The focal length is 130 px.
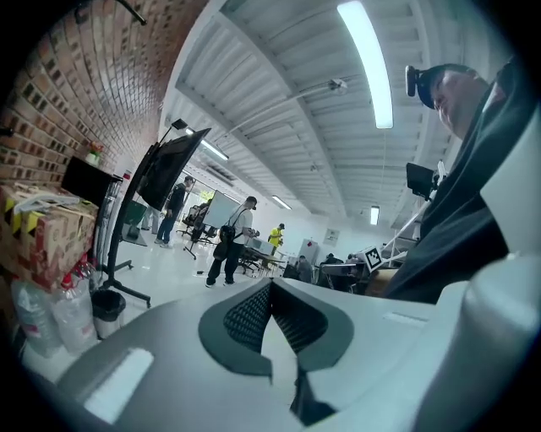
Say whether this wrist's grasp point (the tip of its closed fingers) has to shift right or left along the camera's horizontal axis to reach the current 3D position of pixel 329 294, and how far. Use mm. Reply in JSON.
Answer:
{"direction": "right", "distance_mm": 33}

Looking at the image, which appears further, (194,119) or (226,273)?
(194,119)

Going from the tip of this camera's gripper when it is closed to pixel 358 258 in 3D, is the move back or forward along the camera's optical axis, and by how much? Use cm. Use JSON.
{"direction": "forward", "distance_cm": 23.1}

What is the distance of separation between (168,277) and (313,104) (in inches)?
122.76

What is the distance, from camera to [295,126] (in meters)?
1.84

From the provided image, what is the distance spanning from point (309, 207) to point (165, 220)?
442.6 cm

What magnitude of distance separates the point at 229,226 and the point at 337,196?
9.145ft

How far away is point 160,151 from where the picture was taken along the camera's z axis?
2.860 feet

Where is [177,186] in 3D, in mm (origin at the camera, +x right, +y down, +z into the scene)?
(-2046, -664, 2469)

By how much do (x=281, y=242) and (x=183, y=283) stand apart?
341.6 centimetres

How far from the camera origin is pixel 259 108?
1689 millimetres

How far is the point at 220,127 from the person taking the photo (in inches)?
94.14

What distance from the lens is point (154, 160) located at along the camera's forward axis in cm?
84.6

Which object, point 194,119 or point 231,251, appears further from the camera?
point 194,119

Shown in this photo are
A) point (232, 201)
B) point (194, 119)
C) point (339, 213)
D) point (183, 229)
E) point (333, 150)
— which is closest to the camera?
point (333, 150)

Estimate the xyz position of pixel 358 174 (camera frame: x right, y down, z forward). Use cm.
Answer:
(184.2, -84.6, 221.9)

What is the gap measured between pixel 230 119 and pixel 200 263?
3033 millimetres

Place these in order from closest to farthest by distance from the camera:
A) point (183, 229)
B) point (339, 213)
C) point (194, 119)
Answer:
point (194, 119), point (183, 229), point (339, 213)

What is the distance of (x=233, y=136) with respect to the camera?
2.32 meters

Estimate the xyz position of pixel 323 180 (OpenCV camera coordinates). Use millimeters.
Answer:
(1362, -884, 2965)

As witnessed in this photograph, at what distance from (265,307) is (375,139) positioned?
92.67 inches

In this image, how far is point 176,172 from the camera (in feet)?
2.34

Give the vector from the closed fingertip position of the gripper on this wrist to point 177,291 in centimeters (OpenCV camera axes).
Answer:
(-114.1, 89.4, 113.4)

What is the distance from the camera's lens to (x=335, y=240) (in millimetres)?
4056

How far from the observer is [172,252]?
7.402ft

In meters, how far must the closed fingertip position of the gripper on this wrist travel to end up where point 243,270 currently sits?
3.40

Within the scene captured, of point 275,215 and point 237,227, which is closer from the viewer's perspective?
point 237,227
